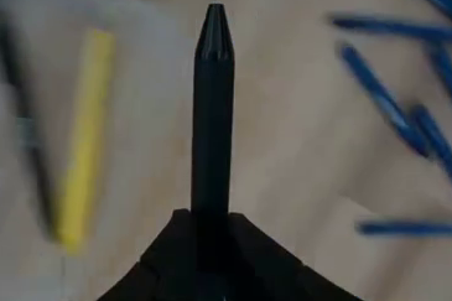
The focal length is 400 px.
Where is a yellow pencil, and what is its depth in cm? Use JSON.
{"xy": [74, 216], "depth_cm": 24.6}
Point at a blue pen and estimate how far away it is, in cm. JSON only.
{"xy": [408, 131], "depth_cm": 24.3}
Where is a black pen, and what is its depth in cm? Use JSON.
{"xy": [6, 43], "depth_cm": 23.8}
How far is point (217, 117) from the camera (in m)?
0.095
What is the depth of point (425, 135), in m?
0.243
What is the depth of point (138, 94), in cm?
24.3
